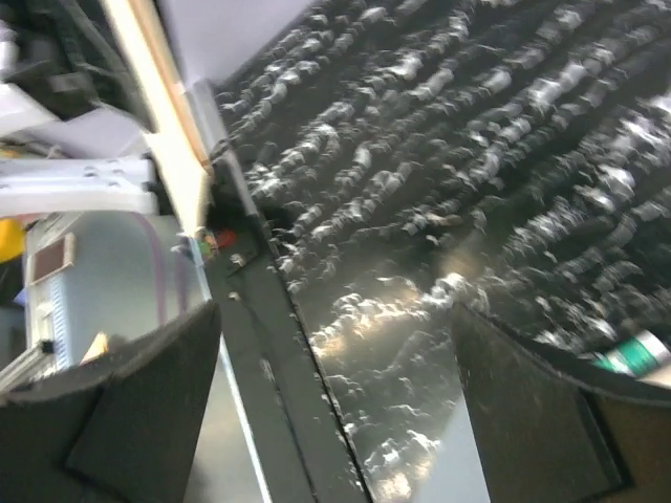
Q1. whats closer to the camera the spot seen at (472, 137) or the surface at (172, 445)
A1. surface at (172, 445)

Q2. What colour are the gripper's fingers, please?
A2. Dark grey or black

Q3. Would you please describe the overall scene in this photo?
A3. Two dark gripper fingers reach in from the bottom of a slightly blurry view. Beyond them is a dark, shiny, crinkled surface with bright reflections, and a cluttered area with pale parts and a light wooden-looking edge is on the left. A small part of a green and white object shows at the right.

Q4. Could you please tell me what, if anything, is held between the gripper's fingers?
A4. Nothing that can be seen

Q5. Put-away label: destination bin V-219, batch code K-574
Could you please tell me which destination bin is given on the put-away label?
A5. V-219

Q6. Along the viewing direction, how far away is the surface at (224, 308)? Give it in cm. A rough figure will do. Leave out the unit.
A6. 59

